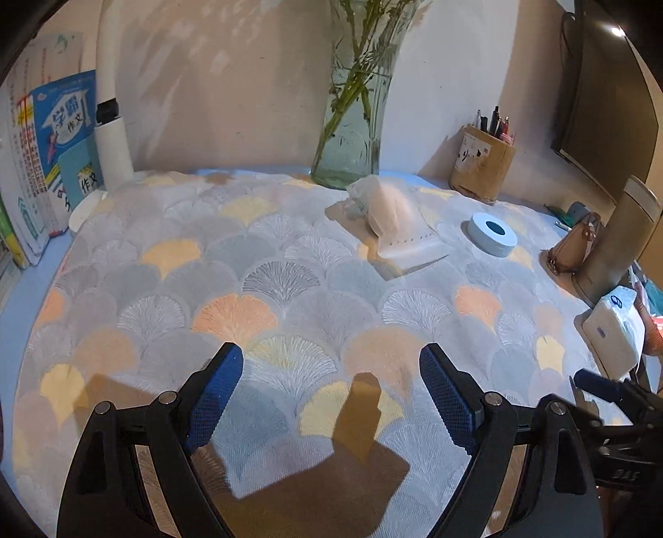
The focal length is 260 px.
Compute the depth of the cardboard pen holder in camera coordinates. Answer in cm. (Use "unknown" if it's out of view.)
Somewhere near 31.8 cm.
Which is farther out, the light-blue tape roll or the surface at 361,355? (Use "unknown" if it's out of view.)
The light-blue tape roll lies farther out.
